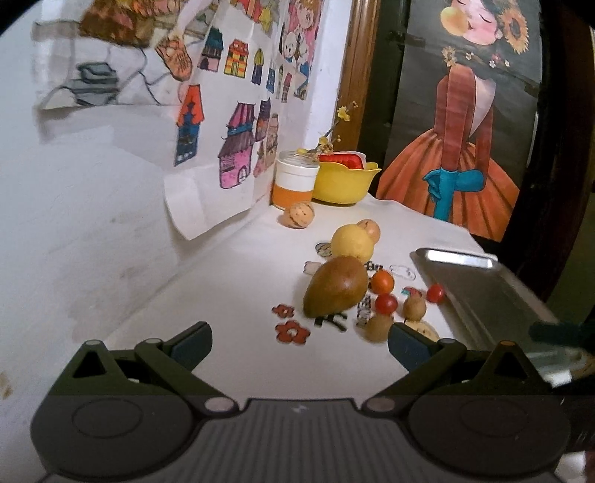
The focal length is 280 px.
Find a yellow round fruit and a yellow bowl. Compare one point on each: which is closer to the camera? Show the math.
Yellow round fruit: pixel (352, 243), depth ~ 34.3 cm
Yellow bowl: pixel (344, 182), depth ~ 56.4 cm
Compare the depths: 34.3 < 56.4
Closer: yellow round fruit
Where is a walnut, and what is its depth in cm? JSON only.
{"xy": [298, 214], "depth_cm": 43.8}
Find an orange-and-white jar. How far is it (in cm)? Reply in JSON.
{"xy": [296, 184], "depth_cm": 50.5}
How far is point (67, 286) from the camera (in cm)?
13.8
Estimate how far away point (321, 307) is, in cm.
25.1
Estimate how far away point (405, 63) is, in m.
0.73
